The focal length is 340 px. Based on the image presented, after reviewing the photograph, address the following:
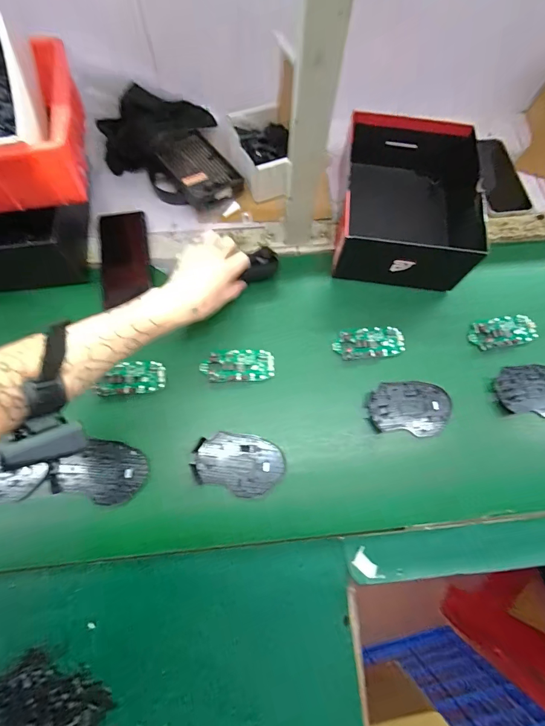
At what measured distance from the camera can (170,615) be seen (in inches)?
15.21

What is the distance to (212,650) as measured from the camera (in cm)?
37.9

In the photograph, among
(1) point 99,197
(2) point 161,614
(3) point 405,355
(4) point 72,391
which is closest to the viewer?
(4) point 72,391

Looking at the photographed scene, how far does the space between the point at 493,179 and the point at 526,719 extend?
3.413 ft

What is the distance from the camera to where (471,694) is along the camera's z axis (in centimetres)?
78.1

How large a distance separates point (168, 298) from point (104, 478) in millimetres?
239

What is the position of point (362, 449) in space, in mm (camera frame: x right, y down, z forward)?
(121, 116, 458)

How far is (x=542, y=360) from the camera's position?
49.5cm

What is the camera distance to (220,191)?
0.527 meters

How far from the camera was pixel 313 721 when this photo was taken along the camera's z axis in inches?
14.10

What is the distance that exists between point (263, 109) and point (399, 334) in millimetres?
417

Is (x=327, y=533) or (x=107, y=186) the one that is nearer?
(x=327, y=533)

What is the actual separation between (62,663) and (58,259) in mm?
473

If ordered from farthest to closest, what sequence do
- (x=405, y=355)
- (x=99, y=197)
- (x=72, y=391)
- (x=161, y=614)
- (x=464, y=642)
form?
(x=464, y=642) > (x=99, y=197) > (x=405, y=355) > (x=161, y=614) > (x=72, y=391)

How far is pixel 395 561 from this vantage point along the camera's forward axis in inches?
16.01

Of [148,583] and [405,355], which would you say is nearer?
[148,583]

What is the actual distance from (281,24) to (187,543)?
965mm

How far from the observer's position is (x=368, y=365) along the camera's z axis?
484 millimetres

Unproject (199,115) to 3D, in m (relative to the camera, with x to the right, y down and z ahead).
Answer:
(-0.123, -0.418, 0.573)

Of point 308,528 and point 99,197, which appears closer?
point 308,528

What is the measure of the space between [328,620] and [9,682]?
34.5 cm

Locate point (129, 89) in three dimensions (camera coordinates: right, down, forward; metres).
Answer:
(-0.226, -0.433, 0.538)

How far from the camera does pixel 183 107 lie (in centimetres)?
58.7
